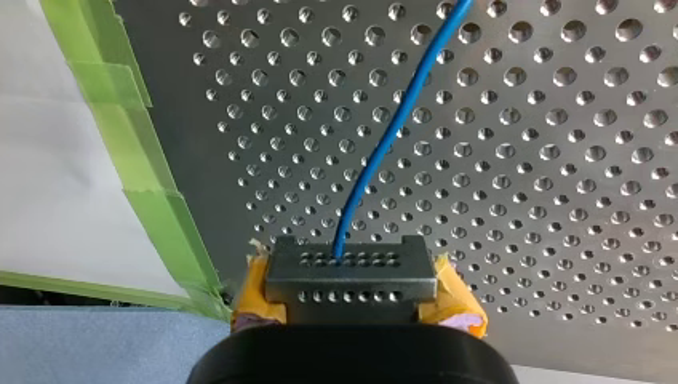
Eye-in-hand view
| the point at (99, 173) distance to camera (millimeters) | 323 |
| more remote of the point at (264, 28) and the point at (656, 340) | point at (656, 340) |
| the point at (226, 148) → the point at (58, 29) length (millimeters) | 103 |
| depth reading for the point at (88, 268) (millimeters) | 419 |
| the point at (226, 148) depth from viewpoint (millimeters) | 280 |
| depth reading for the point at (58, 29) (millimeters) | 250 |
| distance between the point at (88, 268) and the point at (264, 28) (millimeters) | 301 |
